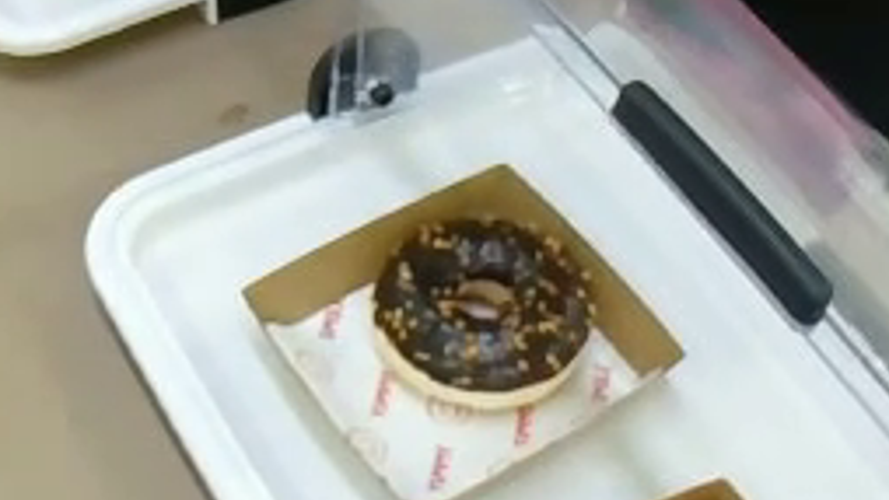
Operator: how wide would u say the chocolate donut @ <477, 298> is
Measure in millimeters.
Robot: I'd put it at 92 millimeters.
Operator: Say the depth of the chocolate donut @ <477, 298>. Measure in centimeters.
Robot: 53.8 centimeters, roughly.
